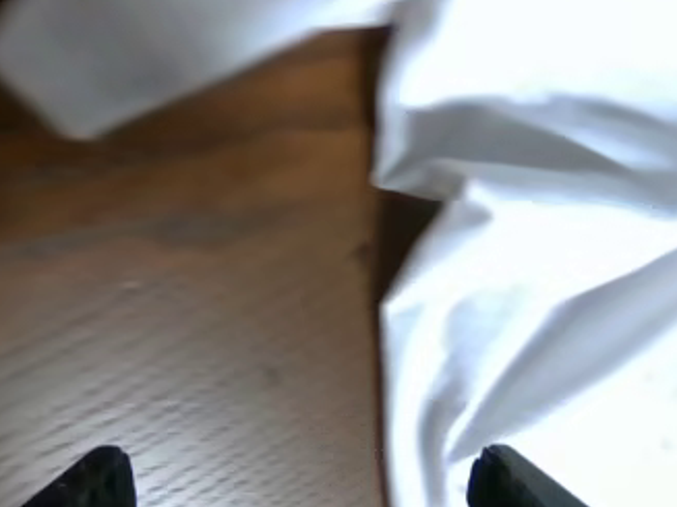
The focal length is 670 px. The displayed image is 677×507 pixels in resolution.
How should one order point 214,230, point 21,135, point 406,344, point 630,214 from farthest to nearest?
point 630,214 > point 406,344 > point 214,230 > point 21,135

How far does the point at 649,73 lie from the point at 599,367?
0.301 ft

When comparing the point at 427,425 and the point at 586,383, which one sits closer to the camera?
the point at 427,425

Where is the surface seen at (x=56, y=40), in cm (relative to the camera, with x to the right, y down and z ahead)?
(-5.7, -4.3, 13.2)

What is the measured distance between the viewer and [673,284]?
225mm

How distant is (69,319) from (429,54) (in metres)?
0.107

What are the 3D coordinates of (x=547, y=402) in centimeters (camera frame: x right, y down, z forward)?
(6.2, 4.4, 20.3)

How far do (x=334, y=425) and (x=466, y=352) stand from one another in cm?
4.1

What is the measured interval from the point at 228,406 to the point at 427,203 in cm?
7.3

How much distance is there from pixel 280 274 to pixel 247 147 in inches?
1.25

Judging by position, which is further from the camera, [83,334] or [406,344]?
[406,344]

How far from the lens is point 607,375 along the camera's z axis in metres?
0.215

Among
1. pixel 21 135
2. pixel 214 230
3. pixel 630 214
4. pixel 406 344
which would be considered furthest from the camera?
pixel 630 214

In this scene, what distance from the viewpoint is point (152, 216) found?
0.147 m

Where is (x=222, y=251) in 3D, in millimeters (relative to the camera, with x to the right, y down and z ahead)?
(-27, 0, 156)

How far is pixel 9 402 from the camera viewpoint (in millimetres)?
139

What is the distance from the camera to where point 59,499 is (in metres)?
0.074

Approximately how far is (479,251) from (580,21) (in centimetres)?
7.3

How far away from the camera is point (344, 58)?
16.3 centimetres

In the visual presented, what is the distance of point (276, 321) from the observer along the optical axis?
0.165 m

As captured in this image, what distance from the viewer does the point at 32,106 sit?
13.1cm

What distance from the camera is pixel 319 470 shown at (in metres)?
0.179

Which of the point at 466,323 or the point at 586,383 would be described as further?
the point at 586,383
